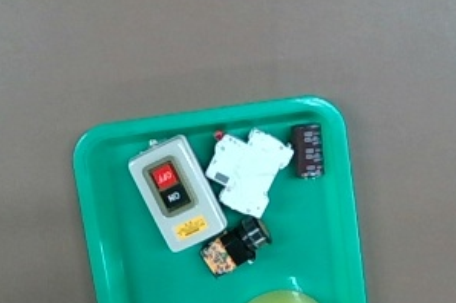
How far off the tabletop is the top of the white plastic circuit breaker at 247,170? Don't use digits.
three centimetres
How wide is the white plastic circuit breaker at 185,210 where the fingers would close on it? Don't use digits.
six centimetres
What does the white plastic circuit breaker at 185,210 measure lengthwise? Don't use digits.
ten centimetres
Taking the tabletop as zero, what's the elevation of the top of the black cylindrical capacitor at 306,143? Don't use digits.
three centimetres
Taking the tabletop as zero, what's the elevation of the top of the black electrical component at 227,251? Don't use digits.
three centimetres
